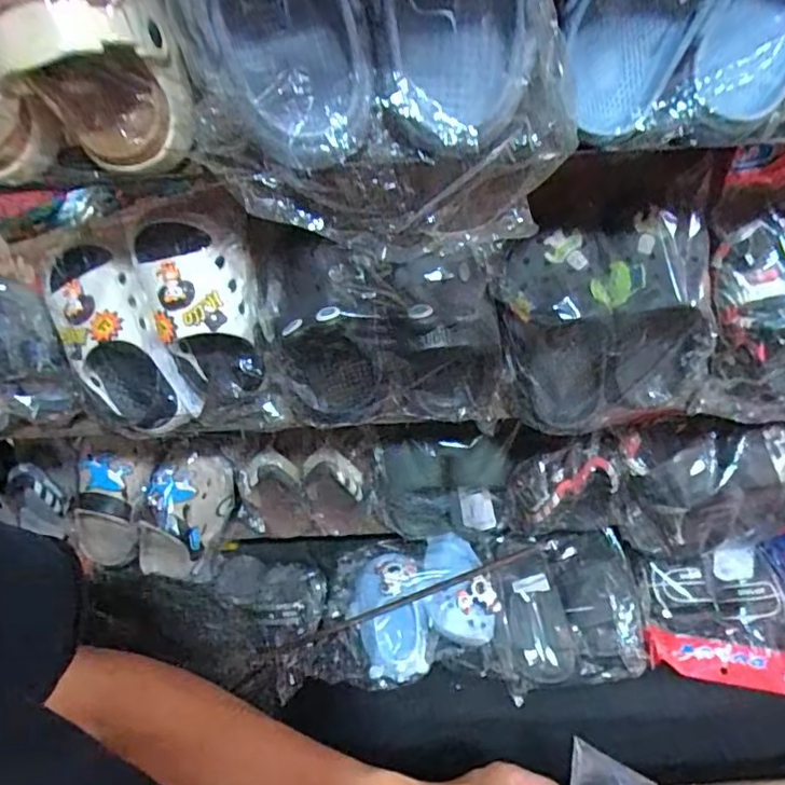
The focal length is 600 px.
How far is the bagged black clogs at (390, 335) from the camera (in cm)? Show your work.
Opposite edges: (260, 322), (498, 322)
Physical size ≈ 19.6 cm
Apparent size = 498 - 260 = 238 px
Depth = focal length × physical size / apparent size = 600 × 19.6 / 238 = 49.4 cm
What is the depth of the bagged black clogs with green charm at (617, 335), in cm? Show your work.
Opposite edges: (579, 229), (579, 434)
Physical size ≈ 16.8 cm
Apparent size = 434 - 229 = 205 px
Depth = focal length × physical size / apparent size = 600 × 16.8 / 205 = 49.2 cm
